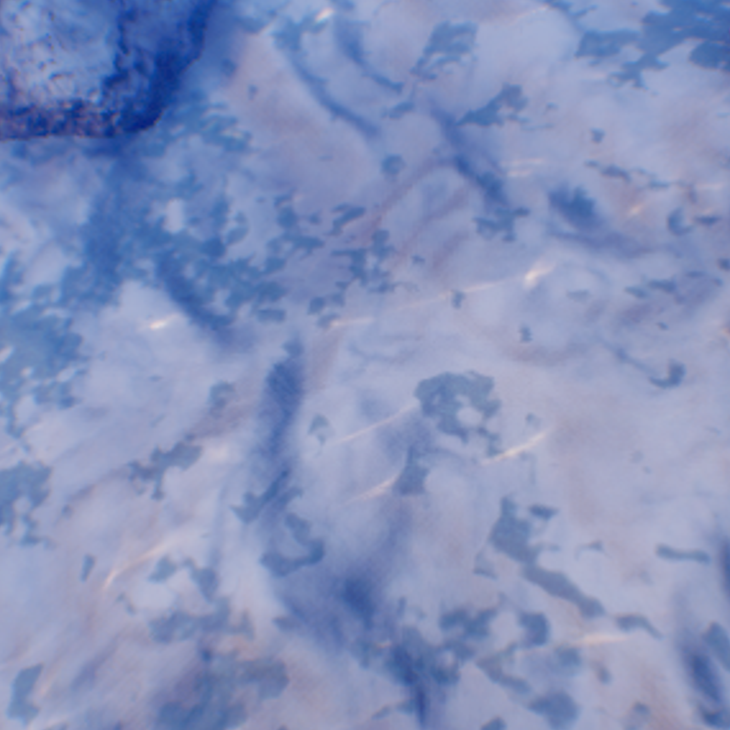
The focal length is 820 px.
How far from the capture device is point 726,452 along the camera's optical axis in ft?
10.9

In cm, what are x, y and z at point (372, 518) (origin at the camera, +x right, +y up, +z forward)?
(5, -71, 375)

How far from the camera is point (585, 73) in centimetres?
514

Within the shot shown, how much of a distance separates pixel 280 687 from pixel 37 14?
4.85 meters

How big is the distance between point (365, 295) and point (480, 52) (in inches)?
83.8

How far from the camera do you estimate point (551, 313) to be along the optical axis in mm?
4092

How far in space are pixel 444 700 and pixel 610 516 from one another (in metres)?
1.01

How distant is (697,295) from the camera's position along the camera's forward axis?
3855mm

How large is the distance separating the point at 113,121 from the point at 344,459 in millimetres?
3406

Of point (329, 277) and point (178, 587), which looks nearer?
point (178, 587)

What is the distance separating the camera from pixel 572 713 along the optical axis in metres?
2.95

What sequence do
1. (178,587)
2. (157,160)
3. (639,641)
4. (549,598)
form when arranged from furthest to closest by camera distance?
(157,160) > (178,587) > (549,598) > (639,641)

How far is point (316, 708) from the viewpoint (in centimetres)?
332

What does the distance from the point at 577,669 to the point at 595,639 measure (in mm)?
137

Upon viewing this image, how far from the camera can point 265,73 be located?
19.9 ft

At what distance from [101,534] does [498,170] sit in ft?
9.85

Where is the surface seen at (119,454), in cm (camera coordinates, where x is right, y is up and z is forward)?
(-132, -50, 456)

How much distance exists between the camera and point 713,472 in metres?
3.30

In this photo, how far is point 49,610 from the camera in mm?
4091

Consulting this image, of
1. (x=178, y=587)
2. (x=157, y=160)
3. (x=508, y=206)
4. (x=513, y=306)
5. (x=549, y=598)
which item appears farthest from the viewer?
(x=157, y=160)

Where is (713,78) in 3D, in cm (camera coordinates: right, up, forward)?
(208, 170, 477)

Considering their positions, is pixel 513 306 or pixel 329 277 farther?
pixel 329 277

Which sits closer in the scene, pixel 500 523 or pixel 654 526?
pixel 654 526
